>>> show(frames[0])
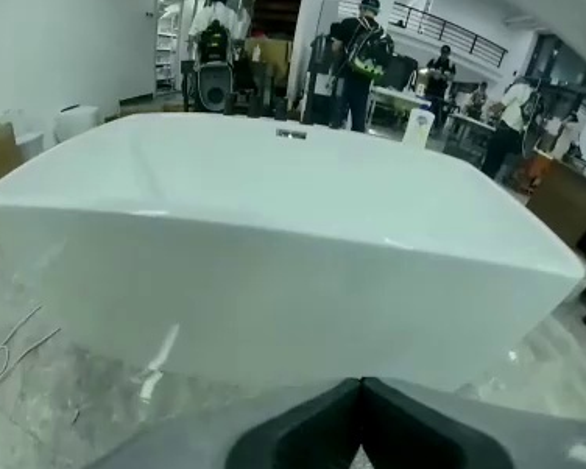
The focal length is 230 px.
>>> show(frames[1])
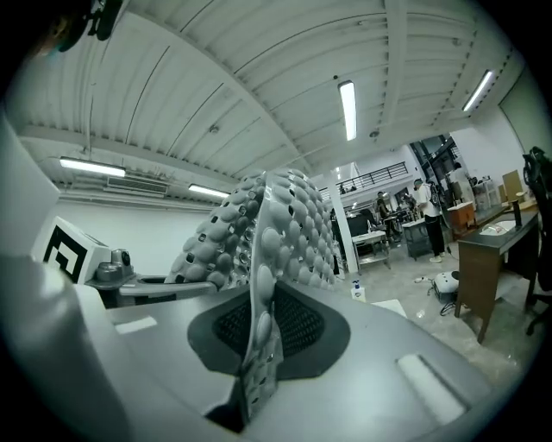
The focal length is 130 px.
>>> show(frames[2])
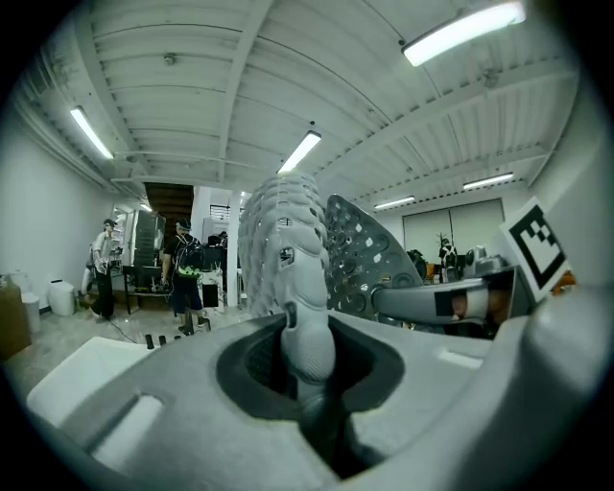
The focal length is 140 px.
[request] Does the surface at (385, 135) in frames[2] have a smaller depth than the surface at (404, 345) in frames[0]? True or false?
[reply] False.
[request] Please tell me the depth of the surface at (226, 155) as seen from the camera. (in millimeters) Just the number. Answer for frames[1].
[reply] 2345
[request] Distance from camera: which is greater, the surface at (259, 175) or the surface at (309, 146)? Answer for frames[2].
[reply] surface at (259, 175)
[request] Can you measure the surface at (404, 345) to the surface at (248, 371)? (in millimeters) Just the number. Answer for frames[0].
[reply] 414
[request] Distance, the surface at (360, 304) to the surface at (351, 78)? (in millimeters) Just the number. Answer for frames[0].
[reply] 2631
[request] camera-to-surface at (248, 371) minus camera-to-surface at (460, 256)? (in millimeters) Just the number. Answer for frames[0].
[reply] 299
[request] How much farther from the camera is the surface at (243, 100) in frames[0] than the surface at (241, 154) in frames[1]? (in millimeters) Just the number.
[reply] 754
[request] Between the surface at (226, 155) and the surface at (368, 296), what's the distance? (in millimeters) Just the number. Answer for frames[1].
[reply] 3552
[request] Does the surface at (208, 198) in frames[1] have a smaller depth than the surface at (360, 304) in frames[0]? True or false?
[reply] False.
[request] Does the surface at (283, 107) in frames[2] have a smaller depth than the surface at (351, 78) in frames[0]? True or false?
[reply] True.
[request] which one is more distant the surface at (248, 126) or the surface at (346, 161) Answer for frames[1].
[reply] surface at (346, 161)
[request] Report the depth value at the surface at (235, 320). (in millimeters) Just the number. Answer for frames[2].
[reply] 2199
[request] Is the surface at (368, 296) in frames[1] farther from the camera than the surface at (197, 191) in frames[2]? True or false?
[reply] False.
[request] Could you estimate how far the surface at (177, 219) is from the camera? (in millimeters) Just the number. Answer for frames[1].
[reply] 3274
